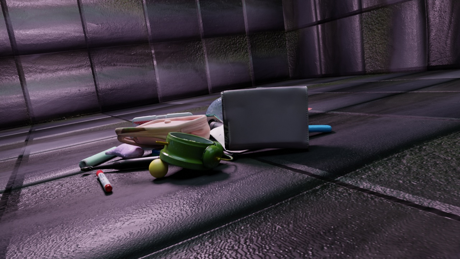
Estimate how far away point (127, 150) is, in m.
0.89
